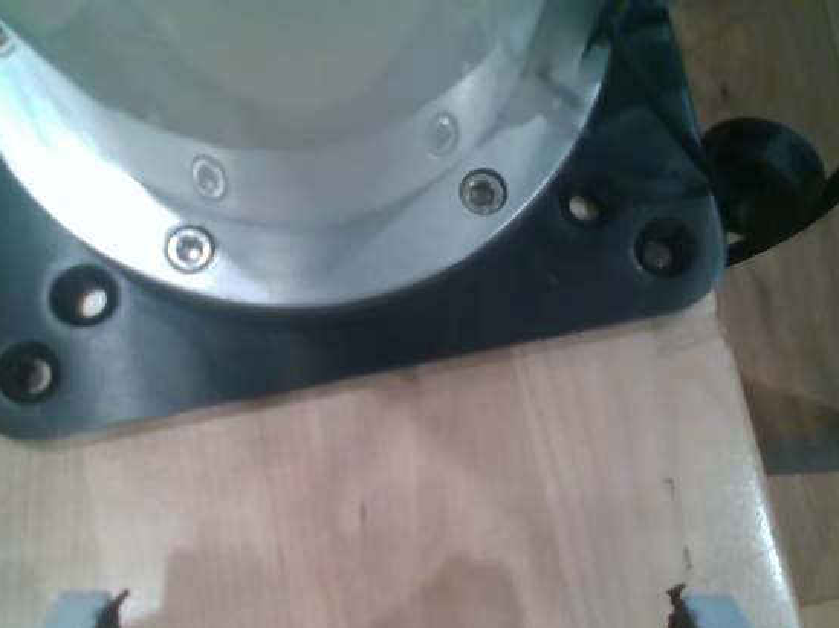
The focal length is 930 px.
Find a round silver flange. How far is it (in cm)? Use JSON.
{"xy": [277, 168], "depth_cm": 15.8}
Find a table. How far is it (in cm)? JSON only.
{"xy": [428, 504], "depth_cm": 17.8}
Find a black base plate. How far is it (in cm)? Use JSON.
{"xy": [306, 359], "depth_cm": 17.7}
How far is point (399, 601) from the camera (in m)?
0.18
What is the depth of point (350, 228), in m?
0.17
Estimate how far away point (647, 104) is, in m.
0.18
